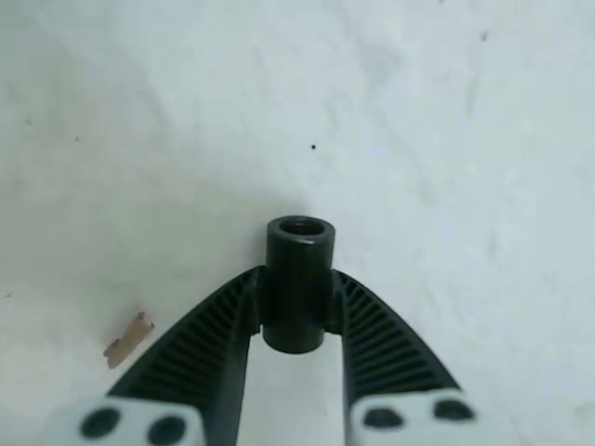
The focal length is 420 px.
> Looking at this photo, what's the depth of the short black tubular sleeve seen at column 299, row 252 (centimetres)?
about 10.9 cm
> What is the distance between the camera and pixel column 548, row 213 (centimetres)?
about 12.6 cm
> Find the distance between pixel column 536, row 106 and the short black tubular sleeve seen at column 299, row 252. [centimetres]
about 7.7 cm
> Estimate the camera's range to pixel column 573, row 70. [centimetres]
about 11.3 cm
